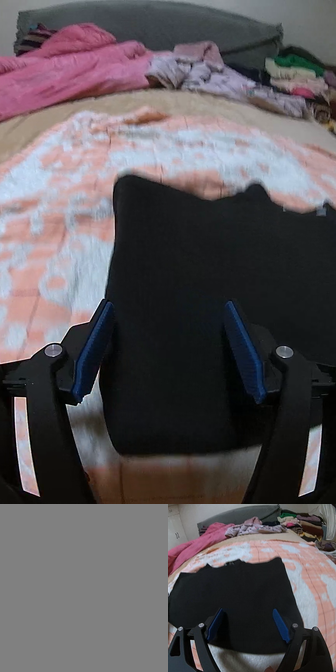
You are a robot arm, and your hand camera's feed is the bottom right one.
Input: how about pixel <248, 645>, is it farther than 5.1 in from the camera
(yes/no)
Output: No.
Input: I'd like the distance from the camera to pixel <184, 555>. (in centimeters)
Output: The depth is 58.0 cm.
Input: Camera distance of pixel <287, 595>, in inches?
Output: 5.6 in.
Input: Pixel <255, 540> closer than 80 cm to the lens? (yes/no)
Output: Yes.
